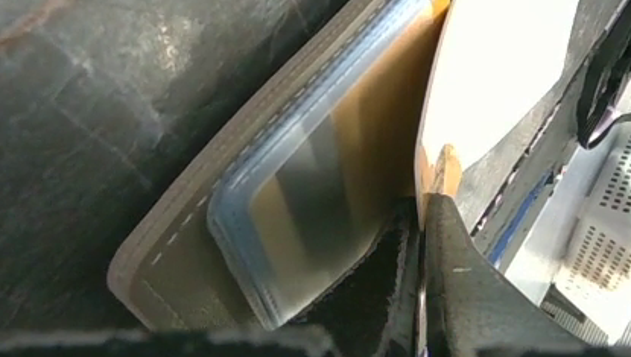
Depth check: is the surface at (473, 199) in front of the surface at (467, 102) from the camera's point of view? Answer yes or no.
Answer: No.
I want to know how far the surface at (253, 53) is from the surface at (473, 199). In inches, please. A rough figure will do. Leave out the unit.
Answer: 7
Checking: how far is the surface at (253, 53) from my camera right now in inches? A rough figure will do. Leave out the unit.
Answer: 4
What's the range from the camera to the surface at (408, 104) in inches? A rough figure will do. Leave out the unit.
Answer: 5
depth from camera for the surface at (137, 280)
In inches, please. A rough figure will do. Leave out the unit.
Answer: 4
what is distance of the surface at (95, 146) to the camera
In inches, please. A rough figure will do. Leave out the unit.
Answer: 3
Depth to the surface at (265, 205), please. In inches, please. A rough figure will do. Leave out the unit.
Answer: 4
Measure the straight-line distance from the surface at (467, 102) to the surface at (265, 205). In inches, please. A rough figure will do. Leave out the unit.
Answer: 3
